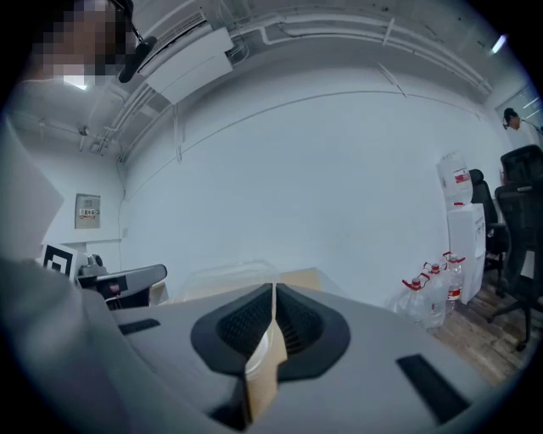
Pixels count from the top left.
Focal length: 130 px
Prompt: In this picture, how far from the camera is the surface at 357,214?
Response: 81.7 centimeters

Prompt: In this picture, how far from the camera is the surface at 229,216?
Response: 103.0 centimeters

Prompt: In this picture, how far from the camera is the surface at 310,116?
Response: 89.6 centimeters

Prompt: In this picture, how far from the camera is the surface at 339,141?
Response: 84.5 centimeters

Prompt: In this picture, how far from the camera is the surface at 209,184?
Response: 108.4 centimeters

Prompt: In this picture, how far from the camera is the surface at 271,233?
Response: 94.9 centimeters

